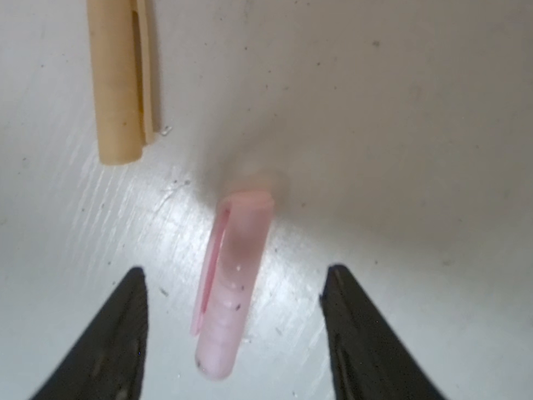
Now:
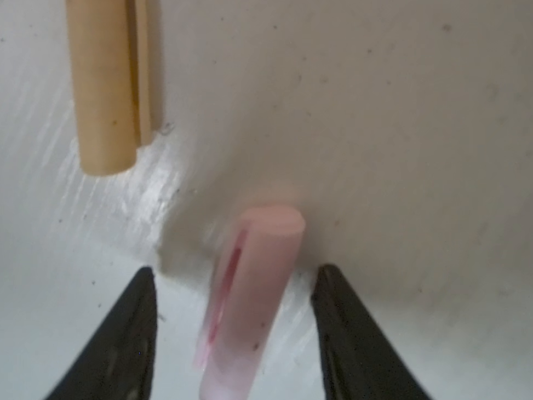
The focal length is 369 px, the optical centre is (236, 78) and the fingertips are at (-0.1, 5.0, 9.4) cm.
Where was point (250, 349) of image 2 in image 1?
[234, 309]
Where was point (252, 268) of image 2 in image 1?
[233, 243]
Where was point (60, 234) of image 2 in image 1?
[83, 220]
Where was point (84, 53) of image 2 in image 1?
[102, 72]
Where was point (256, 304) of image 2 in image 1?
[237, 271]
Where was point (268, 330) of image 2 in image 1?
[249, 293]
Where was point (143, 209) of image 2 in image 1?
[148, 197]
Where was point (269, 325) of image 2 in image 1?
[249, 288]
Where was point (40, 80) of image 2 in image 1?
[70, 95]
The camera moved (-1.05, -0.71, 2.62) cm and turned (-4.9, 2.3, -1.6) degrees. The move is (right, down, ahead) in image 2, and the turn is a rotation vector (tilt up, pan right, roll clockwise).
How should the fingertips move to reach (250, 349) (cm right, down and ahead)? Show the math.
In image 1: (234, 309)
Lens distortion: small
Corrected for the turn = (234, 309) rotated by (4.9, -2.3, 1.6) degrees = (214, 267)
Parallax in y = 267 - 349 = -82 px
Pixels from centre = 267 - 78 = 189 px
Depth = (focal length · move down - pixels from centre · move ahead) / parallax = (369 · (-0.71) - 189 · 2.62) / (-82) = (-261.99 - 495.18) / (-82) = -757.17 / (-82) = 9.2 cm
Right of the camera ≈ 0.3 cm
Down from the camera ≈ 6.4 cm
Offset = (right, down, depth) - fingertips = (0.3, 6.4, 9.2) - (-0.1, 5.0, 9.4) = (0.4, 1.4, -0.2) cm
Between the fingers? maybe
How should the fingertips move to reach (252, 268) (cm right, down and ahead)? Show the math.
In image 1: (233, 243)
Lens distortion: small
Corrected for the turn = (233, 243) rotated by (4.9, -2.3, 1.6) degrees = (214, 206)
Parallax in y = 206 - 268 = -62 px
Pixels from centre = 206 - 78 = 128 px
Depth = (focal length · move down - pixels from centre · move ahead) / parallax = (369 · (-0.71) - 128 · 2.62) / (-62) = (-261.99 - 335.36) / (-62) = -597.35 / (-62) = 9.6 cm
Right of the camera ≈ 0.4 cm
Down from the camera ≈ 4.6 cm
Offset = (right, down, depth) - fingertips = (0.4, 4.6, 9.6) - (-0.1, 5.0, 9.4) = (0.5, -0.4, 0.2) cm
Between the fingers? yes
